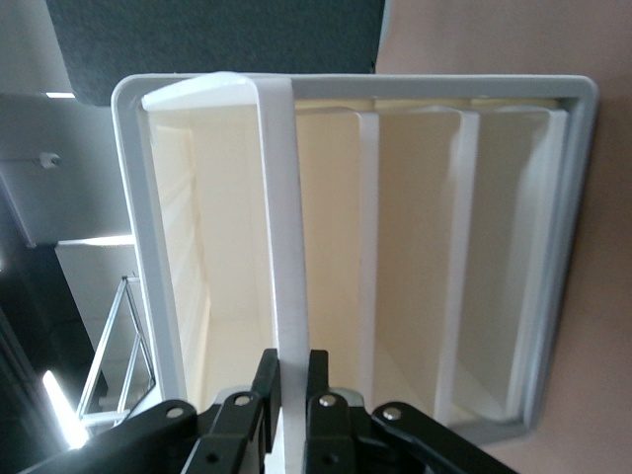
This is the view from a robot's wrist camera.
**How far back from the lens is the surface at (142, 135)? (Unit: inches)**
7.8 in.

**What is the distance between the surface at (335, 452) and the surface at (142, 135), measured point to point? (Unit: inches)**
7.1 in.

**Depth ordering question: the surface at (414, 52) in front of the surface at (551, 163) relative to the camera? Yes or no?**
No.

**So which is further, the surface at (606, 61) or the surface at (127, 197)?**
The surface at (606, 61).

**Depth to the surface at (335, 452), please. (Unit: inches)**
3.5 in.

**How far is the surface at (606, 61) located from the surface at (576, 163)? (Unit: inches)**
2.5 in.

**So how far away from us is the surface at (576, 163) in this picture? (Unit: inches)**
10.1 in.

